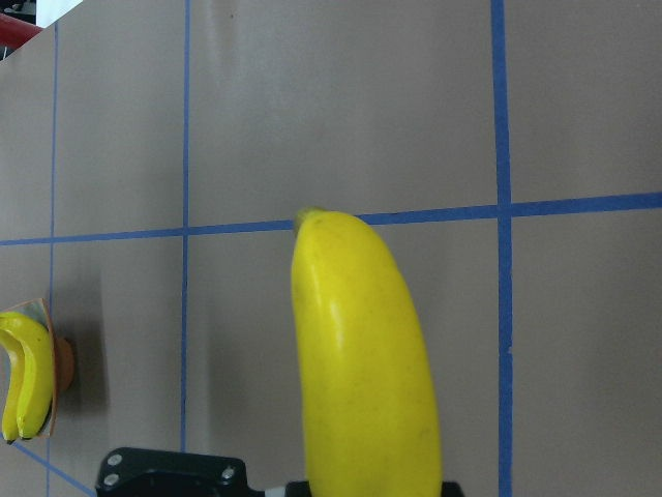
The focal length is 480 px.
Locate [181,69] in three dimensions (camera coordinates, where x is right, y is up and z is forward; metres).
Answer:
(-0.194, 0.229, 0.618)

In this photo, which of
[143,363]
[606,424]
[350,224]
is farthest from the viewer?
[143,363]

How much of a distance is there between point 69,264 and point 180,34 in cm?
43.4

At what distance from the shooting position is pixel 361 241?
153 mm

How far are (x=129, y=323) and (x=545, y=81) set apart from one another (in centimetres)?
60.3

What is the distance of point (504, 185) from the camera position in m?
0.36

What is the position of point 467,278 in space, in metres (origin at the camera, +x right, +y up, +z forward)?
(0.106, -0.024, 0.375)

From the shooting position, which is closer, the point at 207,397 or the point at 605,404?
the point at 605,404

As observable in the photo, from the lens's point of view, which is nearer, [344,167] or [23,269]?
[344,167]

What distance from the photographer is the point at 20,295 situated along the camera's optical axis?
940 millimetres

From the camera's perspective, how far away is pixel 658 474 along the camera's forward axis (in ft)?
0.97

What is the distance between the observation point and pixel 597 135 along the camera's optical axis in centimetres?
32.1

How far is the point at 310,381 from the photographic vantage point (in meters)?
0.14

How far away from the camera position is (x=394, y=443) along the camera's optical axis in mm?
126

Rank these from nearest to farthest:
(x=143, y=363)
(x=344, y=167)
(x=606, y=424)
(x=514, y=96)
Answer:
(x=606, y=424), (x=514, y=96), (x=344, y=167), (x=143, y=363)

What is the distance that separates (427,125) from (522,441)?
10.03 inches

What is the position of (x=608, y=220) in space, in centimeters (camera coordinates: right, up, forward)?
(18.4, 1.8, 31.5)

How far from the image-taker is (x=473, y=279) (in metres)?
0.37

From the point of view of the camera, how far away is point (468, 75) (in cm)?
37.8

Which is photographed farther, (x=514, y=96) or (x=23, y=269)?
(x=23, y=269)

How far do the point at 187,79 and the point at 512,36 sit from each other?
0.41m

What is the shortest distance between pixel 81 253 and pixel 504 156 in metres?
0.69

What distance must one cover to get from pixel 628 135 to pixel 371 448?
0.944 ft
